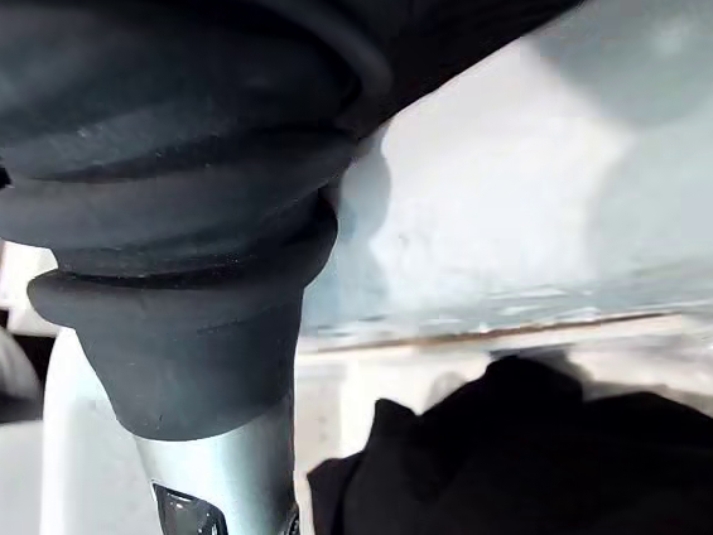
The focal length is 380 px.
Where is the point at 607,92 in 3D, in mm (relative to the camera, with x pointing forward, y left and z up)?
(60, -39, 27)

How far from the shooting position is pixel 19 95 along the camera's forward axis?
0.118 ft

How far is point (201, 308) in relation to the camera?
0.061m

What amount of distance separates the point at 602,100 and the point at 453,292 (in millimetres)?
42

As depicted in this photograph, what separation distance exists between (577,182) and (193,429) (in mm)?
87

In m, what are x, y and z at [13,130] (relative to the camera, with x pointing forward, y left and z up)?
(0.039, 0.036, 0.015)

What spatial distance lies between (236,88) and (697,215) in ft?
0.242

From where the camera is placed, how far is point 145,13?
0.118ft

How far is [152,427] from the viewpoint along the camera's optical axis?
0.078 metres

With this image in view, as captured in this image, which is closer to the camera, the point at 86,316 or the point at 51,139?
the point at 51,139

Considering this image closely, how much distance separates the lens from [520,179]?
2.74 inches

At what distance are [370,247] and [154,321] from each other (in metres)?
0.044

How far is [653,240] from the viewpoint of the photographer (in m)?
0.068

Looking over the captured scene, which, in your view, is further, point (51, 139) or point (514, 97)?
point (514, 97)

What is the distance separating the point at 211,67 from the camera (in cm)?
4.1

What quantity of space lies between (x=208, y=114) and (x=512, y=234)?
0.187 ft

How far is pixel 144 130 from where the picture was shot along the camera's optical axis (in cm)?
4.2

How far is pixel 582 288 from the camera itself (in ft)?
0.253

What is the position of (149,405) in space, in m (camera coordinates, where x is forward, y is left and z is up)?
(0.074, 0.041, -0.028)
